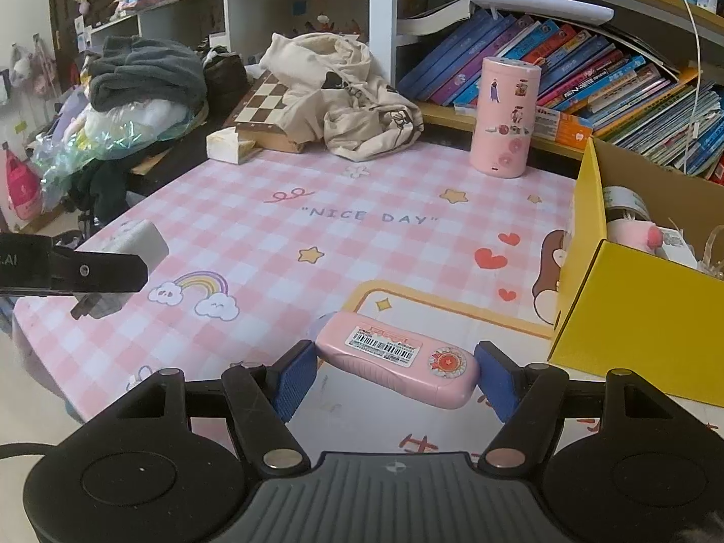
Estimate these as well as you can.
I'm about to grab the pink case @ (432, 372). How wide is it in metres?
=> 0.023 meters
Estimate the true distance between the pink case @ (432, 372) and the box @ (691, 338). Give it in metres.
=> 0.210 meters
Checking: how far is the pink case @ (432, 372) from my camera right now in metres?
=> 0.130 meters
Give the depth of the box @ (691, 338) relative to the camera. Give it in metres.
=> 0.201 meters
